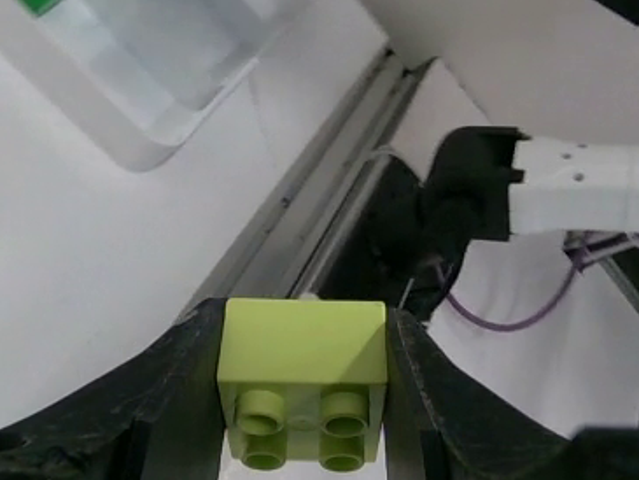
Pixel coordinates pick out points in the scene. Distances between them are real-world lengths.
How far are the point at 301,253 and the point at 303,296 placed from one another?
4.8 centimetres

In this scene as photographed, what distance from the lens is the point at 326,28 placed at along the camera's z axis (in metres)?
0.69

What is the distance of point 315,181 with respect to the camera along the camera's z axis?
0.61 m

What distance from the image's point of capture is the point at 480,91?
80.8cm

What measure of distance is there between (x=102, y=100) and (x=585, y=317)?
2.082 ft

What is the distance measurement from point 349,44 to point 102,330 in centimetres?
42.0

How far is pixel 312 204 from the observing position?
1.961 feet

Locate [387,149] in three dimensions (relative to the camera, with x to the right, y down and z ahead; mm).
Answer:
(67, -88, 671)

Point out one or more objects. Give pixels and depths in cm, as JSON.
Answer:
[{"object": "yellow-green lego", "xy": [301, 382], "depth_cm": 12.5}]

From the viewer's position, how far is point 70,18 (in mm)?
478

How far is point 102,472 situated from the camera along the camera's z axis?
2.61 inches

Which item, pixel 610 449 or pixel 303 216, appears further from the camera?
pixel 303 216

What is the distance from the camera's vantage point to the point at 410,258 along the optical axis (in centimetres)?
56.8

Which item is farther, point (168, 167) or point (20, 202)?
point (168, 167)

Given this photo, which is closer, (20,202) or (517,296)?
(20,202)

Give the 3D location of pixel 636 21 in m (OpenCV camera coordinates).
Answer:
(0.175, -0.120, 0.374)

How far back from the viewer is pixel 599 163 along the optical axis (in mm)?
476

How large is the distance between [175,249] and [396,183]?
0.828ft
